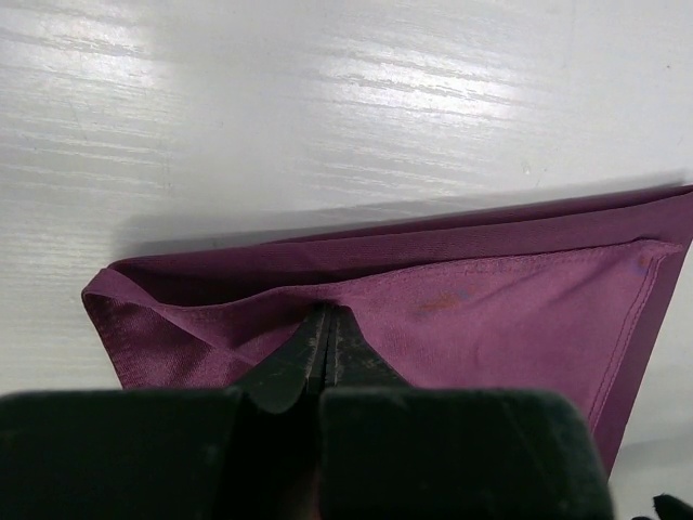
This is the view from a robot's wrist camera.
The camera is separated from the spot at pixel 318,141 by 140 mm.
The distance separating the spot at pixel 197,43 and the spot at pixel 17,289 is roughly 96 mm.
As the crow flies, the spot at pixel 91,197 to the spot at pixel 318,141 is 73 mm.
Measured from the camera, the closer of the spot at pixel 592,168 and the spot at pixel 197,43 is the spot at pixel 197,43.
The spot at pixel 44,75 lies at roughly 114 mm from the camera.
